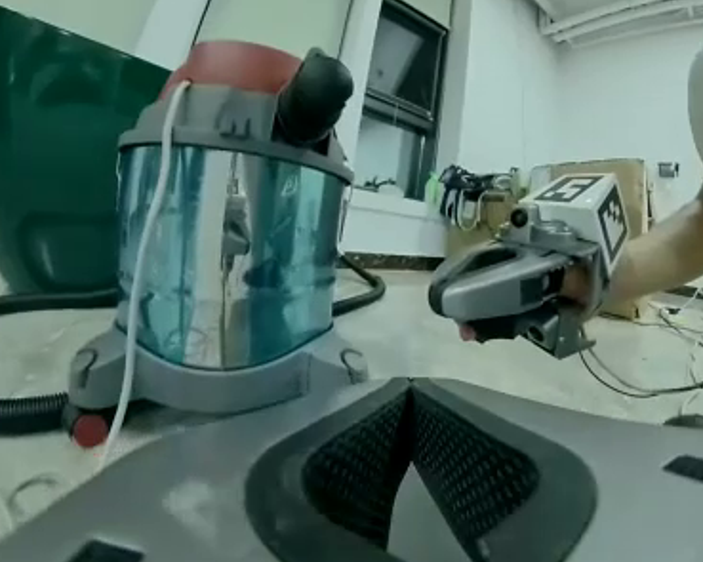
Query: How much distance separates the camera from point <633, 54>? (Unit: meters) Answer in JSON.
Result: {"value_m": 1.354}
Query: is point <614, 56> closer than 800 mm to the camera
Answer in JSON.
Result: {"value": false}
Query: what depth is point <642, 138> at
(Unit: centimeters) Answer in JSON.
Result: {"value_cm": 149.1}
